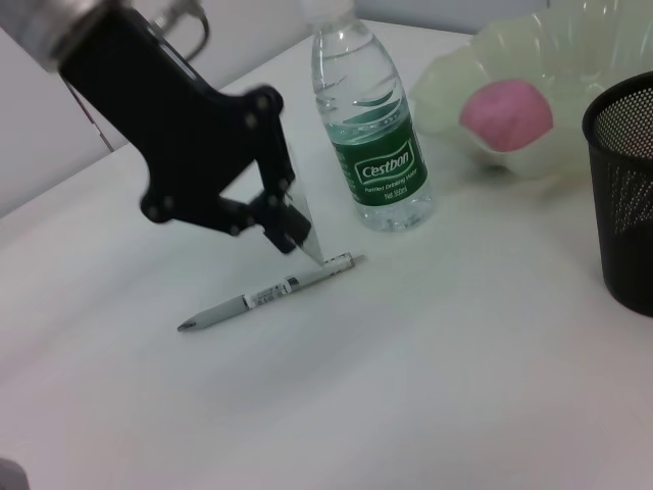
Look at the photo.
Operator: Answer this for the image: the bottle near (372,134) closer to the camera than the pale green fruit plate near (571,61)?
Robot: Yes.
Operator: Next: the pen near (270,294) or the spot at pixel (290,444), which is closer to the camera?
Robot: The spot at pixel (290,444).
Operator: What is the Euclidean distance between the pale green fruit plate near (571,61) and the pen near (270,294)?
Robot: 32.8 cm.
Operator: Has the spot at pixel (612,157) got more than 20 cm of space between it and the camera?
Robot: Yes.
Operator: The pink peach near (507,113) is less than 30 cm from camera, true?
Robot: No.
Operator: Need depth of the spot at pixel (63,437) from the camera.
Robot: 41.9 cm.
